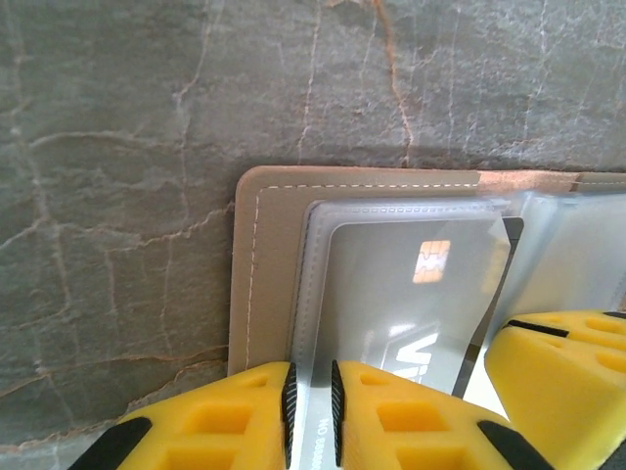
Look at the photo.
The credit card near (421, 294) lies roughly 35 mm from the fingertips.
